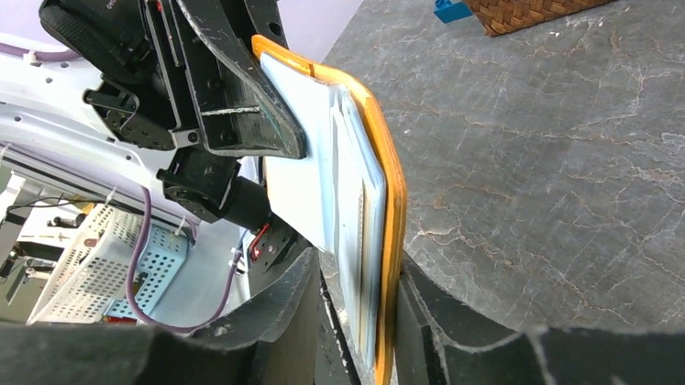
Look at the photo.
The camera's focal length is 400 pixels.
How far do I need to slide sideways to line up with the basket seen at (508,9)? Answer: Maybe 11.8 centimetres to the right.
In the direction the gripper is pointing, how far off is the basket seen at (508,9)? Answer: About 23.5 centimetres.
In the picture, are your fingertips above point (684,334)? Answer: Yes.
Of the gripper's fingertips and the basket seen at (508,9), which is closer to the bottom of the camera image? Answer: The gripper's fingertips are nearer the bottom of the camera image than the basket seen at (508,9).
